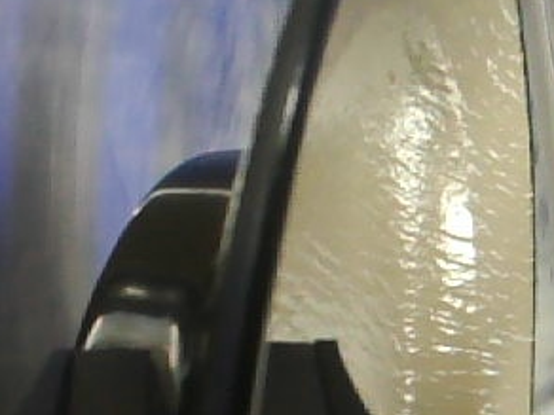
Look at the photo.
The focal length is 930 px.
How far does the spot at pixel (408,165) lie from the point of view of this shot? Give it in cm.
20.5 centimeters
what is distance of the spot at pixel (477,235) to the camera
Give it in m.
0.230 meters
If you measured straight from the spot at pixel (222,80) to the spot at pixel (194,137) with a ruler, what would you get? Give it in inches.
1.2 inches
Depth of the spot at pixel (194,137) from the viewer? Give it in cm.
30.5 centimeters
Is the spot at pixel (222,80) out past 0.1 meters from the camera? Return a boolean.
true
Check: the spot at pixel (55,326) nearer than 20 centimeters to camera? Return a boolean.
false
